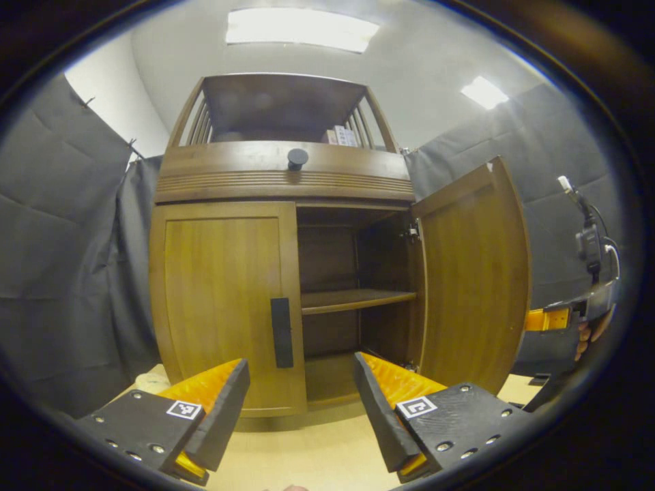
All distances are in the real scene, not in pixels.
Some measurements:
### What's the straight distance from the point at column 375, row 401 over to the point at column 374, row 365? No need to be exact.
43 mm.

### How far is the point at column 369, row 388 from where the picture was taken? No need to be exact.
88 mm.

### How much is the distance from the point at column 429, row 390 to the point at column 369, row 388? No need to be exact.
32 mm.

### When you look at this picture and think about how far things are from the camera, which would you say is nearer, the point at column 374, row 365 or the point at column 375, row 401?
The point at column 375, row 401.

### Find the depth of the point at column 429, row 390. No need to be exact.
74 mm.

